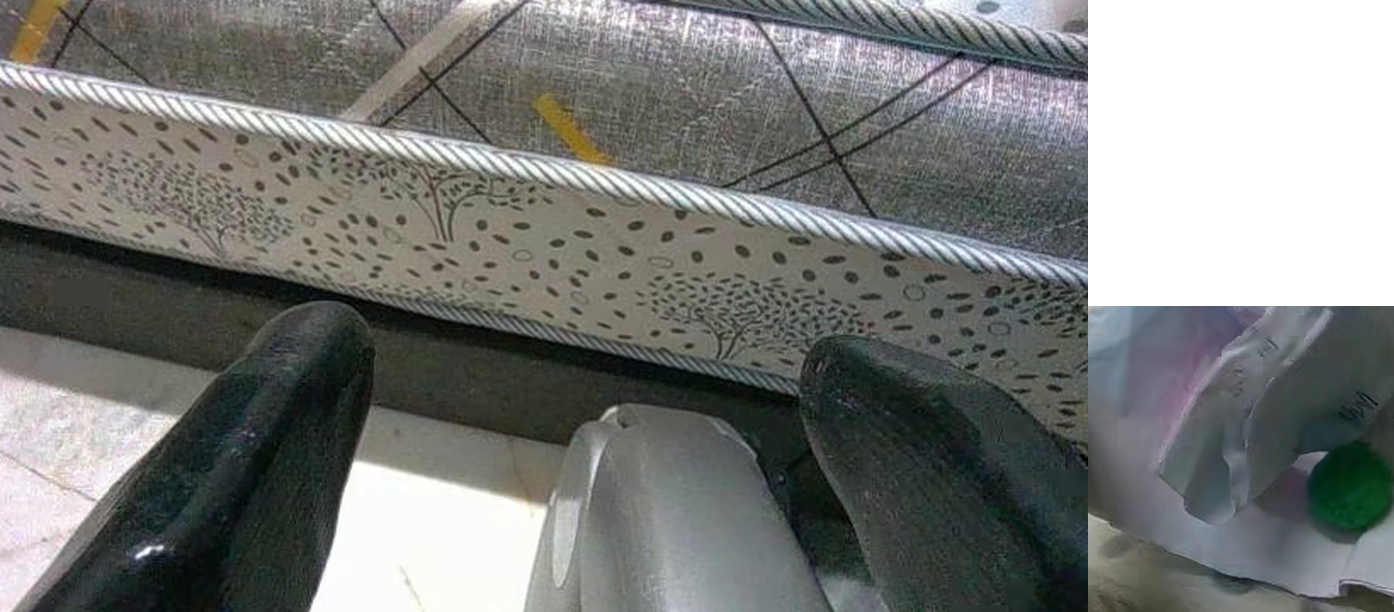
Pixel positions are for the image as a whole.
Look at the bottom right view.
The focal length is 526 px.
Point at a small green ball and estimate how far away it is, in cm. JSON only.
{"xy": [1349, 488], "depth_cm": 9.9}
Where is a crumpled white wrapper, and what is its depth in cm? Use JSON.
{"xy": [1214, 333], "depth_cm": 10.6}
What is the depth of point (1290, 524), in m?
0.101
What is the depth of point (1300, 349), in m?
0.089
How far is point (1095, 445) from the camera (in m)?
0.106
